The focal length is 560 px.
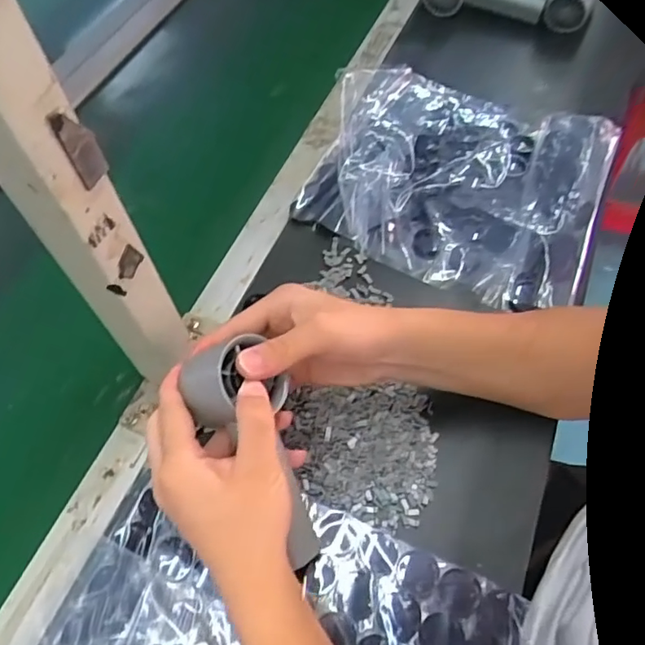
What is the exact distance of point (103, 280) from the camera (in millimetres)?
356

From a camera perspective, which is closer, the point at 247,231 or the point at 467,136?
the point at 247,231

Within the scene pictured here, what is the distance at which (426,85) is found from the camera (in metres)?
0.673

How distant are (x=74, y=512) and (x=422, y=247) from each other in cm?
39.5

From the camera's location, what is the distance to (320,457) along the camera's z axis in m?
0.458

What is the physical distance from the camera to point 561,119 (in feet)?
2.046

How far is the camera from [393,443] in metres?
0.465

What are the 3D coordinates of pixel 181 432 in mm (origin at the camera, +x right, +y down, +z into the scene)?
(-90, 70, 357)

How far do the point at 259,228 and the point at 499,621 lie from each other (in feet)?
1.332

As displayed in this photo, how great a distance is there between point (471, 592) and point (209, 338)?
26.1 cm

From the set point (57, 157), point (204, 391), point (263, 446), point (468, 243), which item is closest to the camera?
point (57, 157)

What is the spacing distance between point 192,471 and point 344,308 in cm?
15.2

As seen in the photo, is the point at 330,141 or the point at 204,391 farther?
the point at 330,141

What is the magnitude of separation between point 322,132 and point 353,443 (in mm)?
375

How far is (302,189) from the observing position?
59.9 cm

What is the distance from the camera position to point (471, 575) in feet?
1.323

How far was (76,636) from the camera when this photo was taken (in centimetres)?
38.0

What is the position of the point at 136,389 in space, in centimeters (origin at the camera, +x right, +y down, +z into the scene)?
(-16.6, 6.0, 50.0)

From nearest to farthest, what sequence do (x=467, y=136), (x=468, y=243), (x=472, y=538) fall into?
(x=472, y=538), (x=468, y=243), (x=467, y=136)

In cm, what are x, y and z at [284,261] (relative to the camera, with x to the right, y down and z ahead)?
(-3.7, -5.9, 54.4)

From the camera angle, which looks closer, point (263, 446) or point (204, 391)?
point (263, 446)

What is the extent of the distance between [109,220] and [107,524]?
23.7 cm

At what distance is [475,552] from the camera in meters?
0.429
